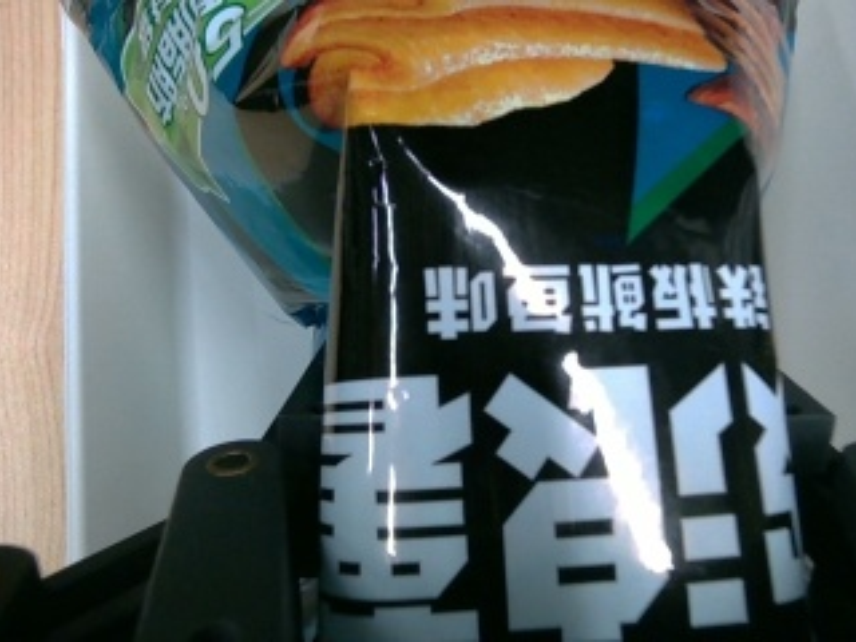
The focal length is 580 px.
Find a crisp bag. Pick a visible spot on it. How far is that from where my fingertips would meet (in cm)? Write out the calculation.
Where the fingertips would meet: pixel (521, 354), depth ≈ 11.2 cm
Crisp bag: pixel (560, 488), depth ≈ 6.2 cm
Forward = object depth − fingertip depth = 6.2 − 11.2 = -5.0 cm
Right of the fingertips ≈ 0.0 cm
Down from the fingertips ≈ 1.1 cm
Distance = √(forward² + right² + down²) = √((-5.0)² + 0.0² + 1.1²) = 5.1 cm
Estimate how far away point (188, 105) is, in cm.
8.7
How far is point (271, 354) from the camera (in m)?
0.164
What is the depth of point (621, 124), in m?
0.067
